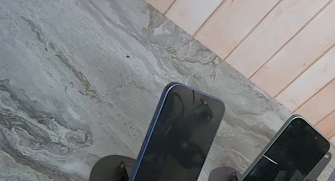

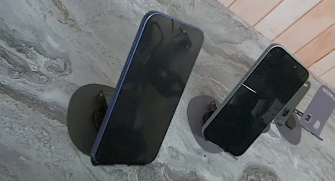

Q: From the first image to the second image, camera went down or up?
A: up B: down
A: B
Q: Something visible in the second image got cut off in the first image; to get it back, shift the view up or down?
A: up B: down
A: B
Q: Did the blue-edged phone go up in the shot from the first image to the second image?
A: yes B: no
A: A
